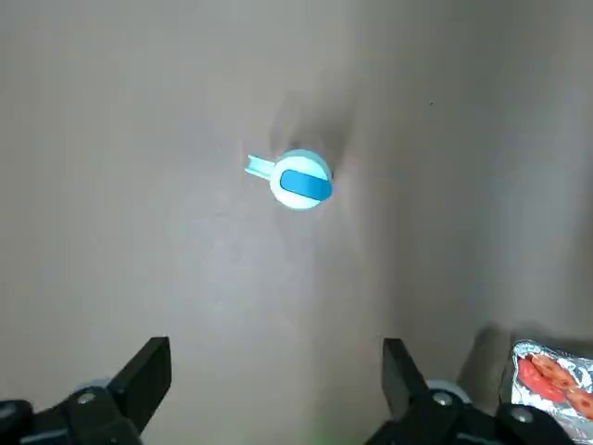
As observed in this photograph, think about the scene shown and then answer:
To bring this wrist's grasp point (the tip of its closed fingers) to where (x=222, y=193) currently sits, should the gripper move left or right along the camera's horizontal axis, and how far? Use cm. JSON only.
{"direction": "left", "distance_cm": 11.0}

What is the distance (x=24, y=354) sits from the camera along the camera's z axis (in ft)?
2.089

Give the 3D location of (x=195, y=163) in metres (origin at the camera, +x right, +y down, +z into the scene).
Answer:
(-0.161, -0.100, 0.560)

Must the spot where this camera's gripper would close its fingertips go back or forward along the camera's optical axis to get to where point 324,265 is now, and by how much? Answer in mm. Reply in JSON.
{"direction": "forward", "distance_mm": 429}

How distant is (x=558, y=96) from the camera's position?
20.54 inches

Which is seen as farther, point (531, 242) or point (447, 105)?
point (531, 242)

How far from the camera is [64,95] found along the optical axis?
545 millimetres

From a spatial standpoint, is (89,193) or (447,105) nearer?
(447,105)

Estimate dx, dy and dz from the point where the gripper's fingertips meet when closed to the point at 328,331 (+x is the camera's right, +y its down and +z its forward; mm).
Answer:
(60, 125, 452)

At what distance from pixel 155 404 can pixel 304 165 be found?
0.272m

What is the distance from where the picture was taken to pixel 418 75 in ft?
1.716

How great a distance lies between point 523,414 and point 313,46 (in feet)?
1.747

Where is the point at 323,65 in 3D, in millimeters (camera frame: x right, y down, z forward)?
(38, -238, 525)

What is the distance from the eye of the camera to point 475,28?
508 mm

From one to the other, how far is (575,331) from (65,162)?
0.877m

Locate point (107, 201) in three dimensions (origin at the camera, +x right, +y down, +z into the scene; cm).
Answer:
(-30.8, -4.2, 57.6)

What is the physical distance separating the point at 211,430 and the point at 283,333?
0.238 m

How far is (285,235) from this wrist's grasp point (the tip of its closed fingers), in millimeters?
423

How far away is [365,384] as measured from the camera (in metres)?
0.625

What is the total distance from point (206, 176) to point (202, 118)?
88 millimetres

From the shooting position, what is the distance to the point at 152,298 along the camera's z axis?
1.992 ft

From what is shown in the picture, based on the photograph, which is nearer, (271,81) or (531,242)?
(271,81)

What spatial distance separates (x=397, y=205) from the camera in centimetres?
56.2

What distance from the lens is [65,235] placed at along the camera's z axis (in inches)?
23.23

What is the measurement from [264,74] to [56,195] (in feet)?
1.269
